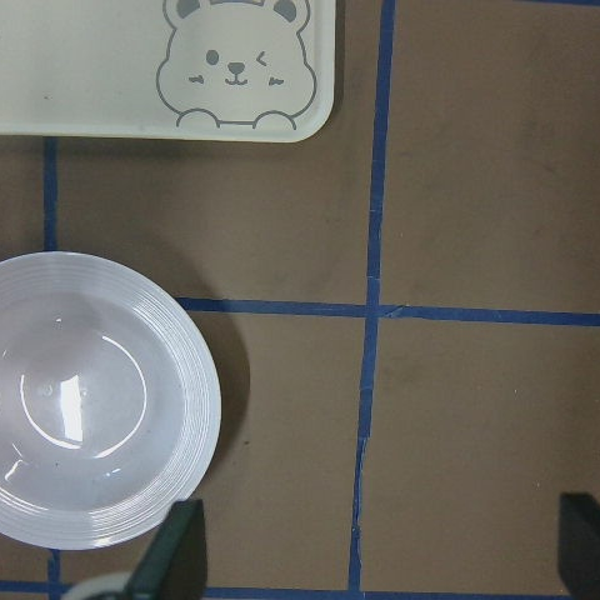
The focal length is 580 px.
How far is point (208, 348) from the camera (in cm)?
42.1
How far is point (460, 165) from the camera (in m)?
0.439
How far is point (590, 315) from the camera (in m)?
0.457
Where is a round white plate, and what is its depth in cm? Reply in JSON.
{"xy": [98, 434], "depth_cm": 45.3}
